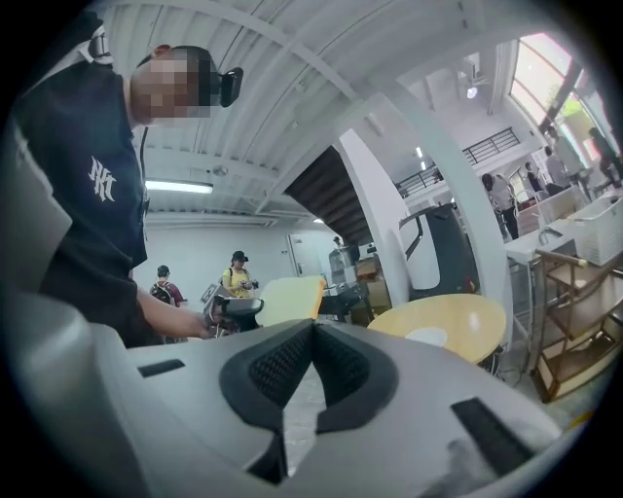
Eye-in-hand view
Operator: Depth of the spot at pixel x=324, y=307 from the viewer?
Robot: Approximately 43.1 inches
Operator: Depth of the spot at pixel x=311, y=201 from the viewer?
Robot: Approximately 106.5 inches
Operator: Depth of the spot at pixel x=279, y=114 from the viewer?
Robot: Approximately 49.3 inches
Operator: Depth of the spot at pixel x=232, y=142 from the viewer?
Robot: Approximately 55.3 inches
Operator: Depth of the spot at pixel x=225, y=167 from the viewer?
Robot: Approximately 56.8 inches
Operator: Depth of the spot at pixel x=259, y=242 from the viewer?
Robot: Approximately 127.9 inches
